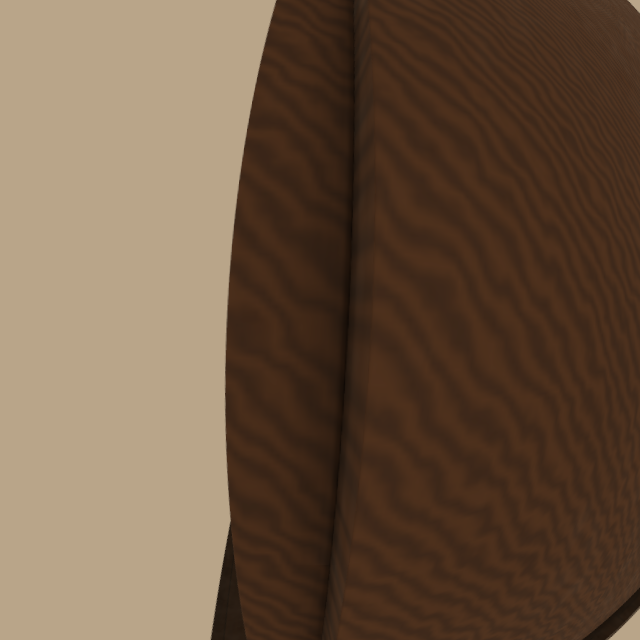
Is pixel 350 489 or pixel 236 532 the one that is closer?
pixel 350 489

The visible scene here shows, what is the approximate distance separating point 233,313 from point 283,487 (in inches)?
5.01

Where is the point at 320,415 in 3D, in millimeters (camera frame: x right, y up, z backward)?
(0, -64, -203)

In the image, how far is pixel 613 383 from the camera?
18.9 centimetres

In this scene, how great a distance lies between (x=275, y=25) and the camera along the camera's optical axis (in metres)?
0.19

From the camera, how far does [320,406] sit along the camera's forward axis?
0.665 feet

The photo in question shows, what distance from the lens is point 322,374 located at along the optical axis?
0.665 feet

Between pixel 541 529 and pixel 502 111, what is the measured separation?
1.133 feet

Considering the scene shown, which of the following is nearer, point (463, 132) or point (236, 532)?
point (463, 132)

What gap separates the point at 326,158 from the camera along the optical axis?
0.20 metres

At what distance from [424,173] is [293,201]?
0.09 metres

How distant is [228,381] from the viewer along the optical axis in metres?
0.19

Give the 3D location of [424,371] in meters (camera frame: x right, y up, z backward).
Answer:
(0.056, -0.028, -0.160)

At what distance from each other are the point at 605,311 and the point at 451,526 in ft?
0.69

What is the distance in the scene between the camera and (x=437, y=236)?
160mm

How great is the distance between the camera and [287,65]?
0.20m

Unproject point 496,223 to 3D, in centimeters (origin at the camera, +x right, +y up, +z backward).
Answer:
(11.0, 6.0, -16.6)

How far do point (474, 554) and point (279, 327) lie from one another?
22.8 centimetres

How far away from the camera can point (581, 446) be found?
0.604 ft

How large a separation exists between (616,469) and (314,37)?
0.53m
